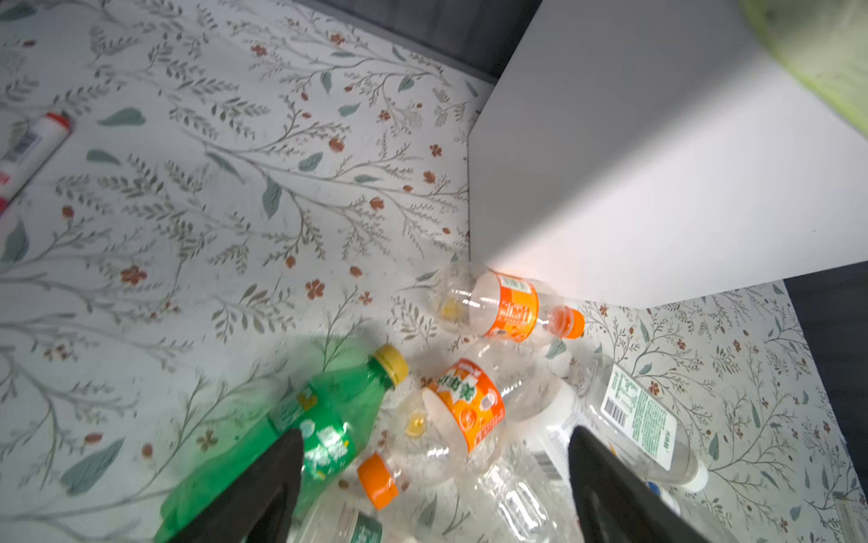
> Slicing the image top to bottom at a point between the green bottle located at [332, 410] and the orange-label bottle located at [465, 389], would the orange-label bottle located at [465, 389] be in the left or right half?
right
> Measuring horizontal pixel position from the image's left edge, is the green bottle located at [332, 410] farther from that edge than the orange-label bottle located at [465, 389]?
no
